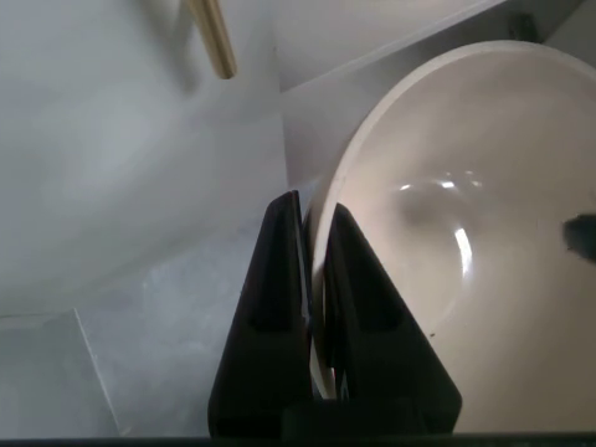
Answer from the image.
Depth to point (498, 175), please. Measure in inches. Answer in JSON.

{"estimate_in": 6.5}

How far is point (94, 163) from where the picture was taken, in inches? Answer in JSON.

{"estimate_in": 9.6}

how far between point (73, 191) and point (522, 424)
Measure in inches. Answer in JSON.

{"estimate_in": 10.9}

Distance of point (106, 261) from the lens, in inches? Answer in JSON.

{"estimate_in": 18.7}

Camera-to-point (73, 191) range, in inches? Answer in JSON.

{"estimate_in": 10.5}

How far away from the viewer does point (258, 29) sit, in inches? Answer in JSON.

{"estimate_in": 8.2}

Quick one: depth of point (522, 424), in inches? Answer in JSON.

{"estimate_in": 5.6}

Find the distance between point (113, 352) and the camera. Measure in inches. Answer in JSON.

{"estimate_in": 24.8}

